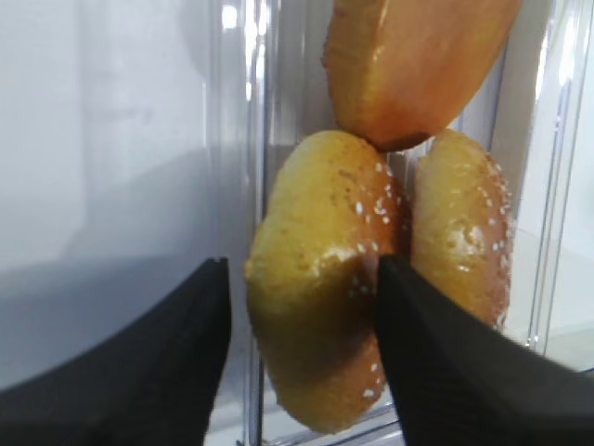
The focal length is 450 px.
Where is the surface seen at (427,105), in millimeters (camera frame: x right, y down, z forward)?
(47, -35, 167)

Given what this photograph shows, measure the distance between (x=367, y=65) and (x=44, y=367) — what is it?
140mm

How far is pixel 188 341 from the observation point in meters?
0.084

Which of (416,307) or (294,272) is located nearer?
(416,307)

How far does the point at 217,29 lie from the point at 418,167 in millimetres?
82

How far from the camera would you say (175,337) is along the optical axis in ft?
0.258

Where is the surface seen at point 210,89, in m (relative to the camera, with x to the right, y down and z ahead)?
(-0.030, -0.039, 0.157)

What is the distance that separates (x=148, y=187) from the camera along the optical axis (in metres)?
0.154

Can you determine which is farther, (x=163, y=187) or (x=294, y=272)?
(x=163, y=187)

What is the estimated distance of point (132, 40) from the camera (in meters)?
0.144

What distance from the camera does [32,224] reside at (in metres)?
0.140

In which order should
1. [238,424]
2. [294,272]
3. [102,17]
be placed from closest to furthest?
[294,272] → [102,17] → [238,424]

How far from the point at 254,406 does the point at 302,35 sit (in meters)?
0.148

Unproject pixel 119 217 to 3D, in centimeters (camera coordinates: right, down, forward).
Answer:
(-5.9, 0.5, 15.1)

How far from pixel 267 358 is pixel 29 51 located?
0.110 metres

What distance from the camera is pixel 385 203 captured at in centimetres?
13.4

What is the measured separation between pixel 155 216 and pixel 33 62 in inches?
2.29

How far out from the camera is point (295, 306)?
111mm

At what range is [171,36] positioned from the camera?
0.149 metres

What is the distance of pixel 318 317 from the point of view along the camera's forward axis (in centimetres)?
11.3

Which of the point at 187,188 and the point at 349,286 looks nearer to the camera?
the point at 349,286

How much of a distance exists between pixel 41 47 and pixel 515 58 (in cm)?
19.7

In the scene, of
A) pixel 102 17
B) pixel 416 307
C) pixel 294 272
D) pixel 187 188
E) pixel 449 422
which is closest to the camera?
pixel 449 422
